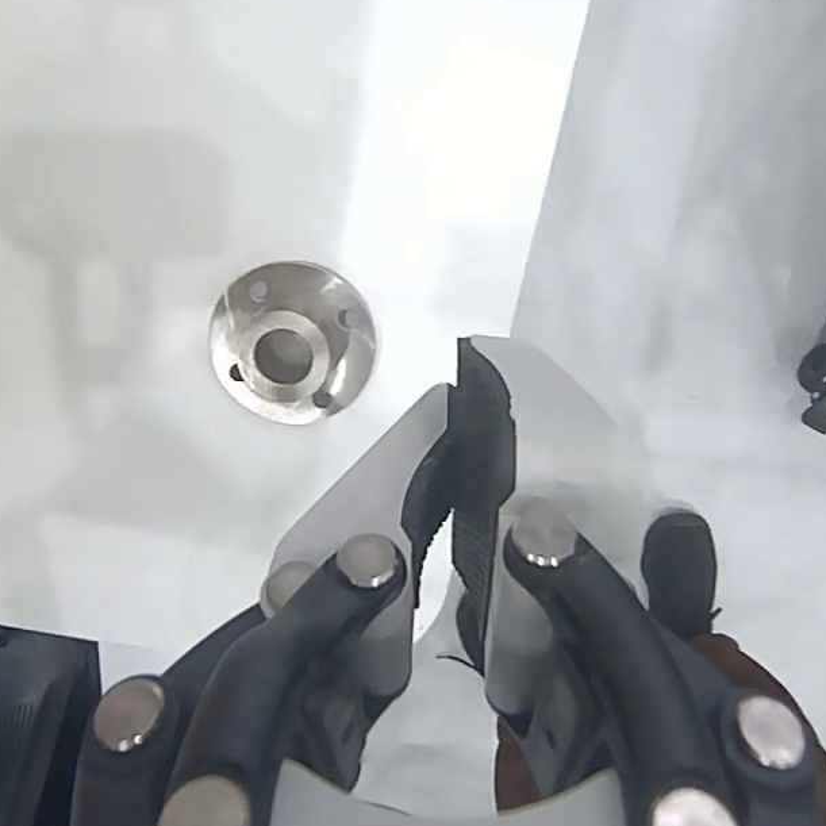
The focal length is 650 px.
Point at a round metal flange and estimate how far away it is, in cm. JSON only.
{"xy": [292, 331], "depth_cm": 20.7}
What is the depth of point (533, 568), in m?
0.084
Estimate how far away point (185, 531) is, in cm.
24.7
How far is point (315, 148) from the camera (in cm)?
20.7
